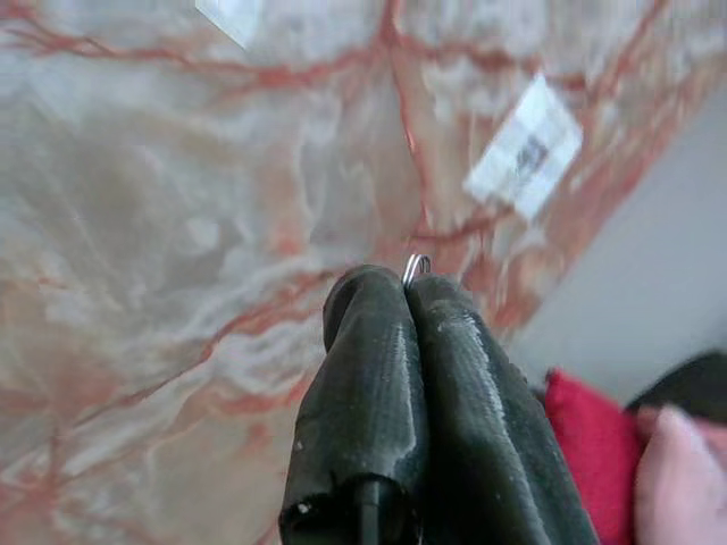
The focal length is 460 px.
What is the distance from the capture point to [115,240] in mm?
289

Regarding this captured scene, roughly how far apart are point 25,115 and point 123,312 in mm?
138

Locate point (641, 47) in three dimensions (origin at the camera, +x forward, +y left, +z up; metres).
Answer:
(0.418, -0.254, 0.196)

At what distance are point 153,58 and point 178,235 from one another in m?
0.111

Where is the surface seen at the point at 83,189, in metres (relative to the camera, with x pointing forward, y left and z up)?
(0.266, 0.162, 0.043)

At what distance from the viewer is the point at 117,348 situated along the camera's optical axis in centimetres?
33.1

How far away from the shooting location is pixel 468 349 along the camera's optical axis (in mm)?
64

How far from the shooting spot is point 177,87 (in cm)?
26.0

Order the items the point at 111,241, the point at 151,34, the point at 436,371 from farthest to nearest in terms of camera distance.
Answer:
the point at 111,241 > the point at 151,34 > the point at 436,371

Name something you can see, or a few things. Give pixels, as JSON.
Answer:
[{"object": "small metal key ring", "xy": [417, 267]}]

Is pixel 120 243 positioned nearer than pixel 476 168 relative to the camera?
Yes

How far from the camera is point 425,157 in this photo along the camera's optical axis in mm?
366

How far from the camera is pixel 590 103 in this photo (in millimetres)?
426

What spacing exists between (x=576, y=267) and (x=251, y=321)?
42.4 centimetres

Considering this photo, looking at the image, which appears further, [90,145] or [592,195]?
[592,195]

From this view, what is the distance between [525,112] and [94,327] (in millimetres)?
375

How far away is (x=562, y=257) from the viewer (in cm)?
55.3

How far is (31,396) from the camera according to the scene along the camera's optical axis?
12.62 inches
